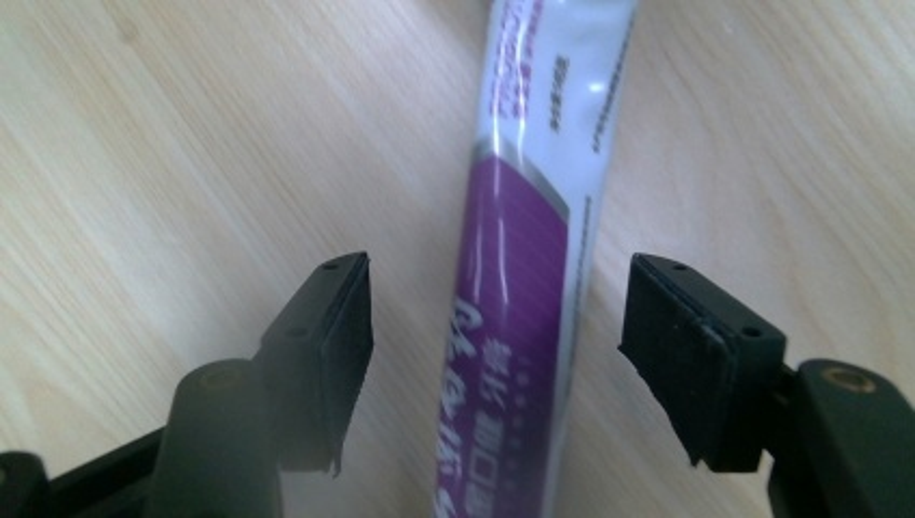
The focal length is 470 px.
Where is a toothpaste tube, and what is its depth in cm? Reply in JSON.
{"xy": [557, 37], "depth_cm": 9.5}
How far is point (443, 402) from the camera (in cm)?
10.0
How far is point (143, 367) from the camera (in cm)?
12.8
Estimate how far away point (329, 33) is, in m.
0.12
